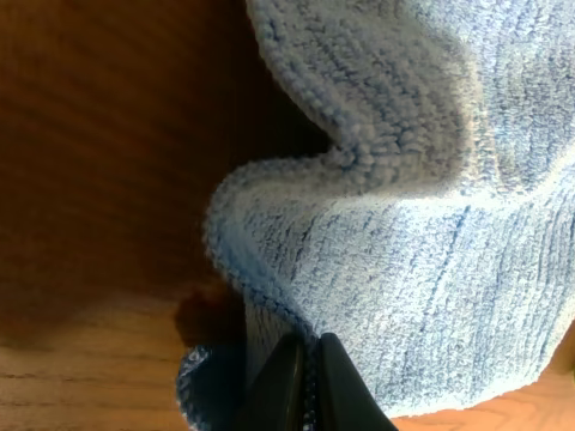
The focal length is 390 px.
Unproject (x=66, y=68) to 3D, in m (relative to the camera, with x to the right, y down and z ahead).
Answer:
(-0.040, -0.027, 0.072)

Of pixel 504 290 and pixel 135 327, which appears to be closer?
pixel 135 327

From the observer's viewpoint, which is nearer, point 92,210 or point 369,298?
point 92,210

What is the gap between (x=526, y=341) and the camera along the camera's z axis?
0.651ft

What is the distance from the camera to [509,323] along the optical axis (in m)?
0.190

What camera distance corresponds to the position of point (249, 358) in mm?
114

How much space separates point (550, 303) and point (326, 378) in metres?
0.192

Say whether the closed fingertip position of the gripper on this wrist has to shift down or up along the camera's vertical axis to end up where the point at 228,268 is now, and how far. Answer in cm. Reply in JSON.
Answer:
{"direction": "up", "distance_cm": 2.0}

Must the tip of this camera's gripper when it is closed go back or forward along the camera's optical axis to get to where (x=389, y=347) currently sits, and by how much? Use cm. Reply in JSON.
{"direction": "forward", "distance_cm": 5.6}

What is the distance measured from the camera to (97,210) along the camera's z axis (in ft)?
0.276

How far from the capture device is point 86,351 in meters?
0.094

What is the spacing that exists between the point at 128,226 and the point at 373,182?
5.8cm

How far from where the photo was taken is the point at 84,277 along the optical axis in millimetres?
88

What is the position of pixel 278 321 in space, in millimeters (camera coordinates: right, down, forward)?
(-2, 27, 99)

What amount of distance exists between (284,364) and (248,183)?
0.045 m

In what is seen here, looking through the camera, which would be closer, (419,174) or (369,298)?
(419,174)

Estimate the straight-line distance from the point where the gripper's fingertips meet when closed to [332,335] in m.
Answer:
0.011

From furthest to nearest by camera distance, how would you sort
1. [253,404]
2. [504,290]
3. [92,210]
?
[504,290], [92,210], [253,404]

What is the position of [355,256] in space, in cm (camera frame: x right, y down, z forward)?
(2.3, 1.4, 12.9)

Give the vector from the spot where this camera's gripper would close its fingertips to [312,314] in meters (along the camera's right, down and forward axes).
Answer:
(0.004, -0.002, 0.032)

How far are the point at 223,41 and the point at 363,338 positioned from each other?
10.9 cm

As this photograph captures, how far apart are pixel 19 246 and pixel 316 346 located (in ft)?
0.213

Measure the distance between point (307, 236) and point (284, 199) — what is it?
16 mm

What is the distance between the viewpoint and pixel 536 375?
209 mm

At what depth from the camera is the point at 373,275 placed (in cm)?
13.6

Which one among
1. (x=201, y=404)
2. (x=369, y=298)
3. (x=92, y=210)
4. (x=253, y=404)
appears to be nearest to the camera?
(x=253, y=404)

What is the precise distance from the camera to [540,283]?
7.71 inches
